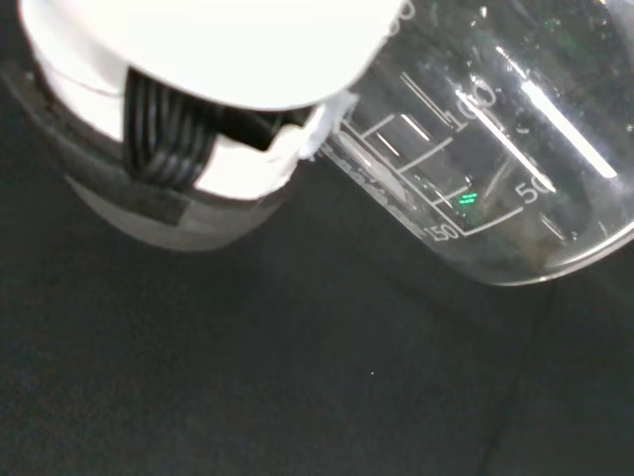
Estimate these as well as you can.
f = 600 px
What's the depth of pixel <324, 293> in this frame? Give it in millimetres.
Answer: Looks like 270 millimetres.
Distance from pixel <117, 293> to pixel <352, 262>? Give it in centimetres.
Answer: Around 10.2 centimetres, point to point.
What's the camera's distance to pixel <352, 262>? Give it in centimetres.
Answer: The depth is 27.5 centimetres.
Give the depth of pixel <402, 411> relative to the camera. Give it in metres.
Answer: It's about 0.288 metres away.
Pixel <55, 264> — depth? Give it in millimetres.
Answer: 222 millimetres from the camera.
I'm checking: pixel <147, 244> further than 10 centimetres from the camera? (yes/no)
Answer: Yes
